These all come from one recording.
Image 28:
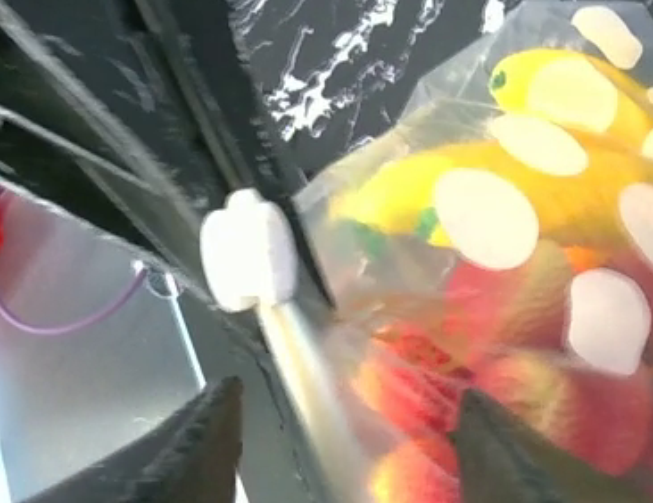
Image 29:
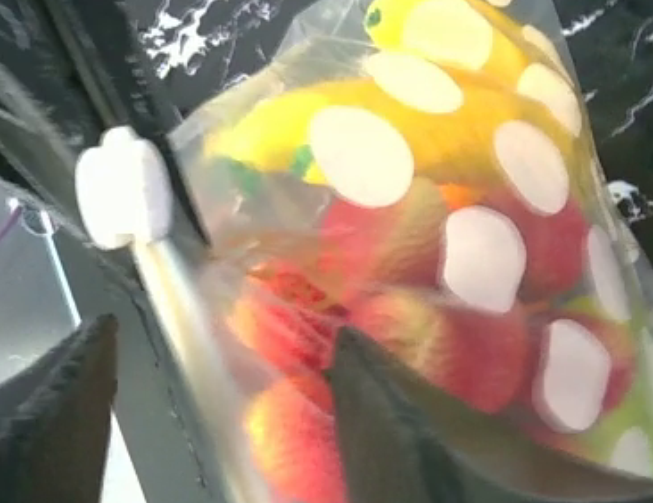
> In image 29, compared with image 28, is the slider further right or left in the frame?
left
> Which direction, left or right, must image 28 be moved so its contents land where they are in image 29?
left
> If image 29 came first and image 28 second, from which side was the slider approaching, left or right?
left
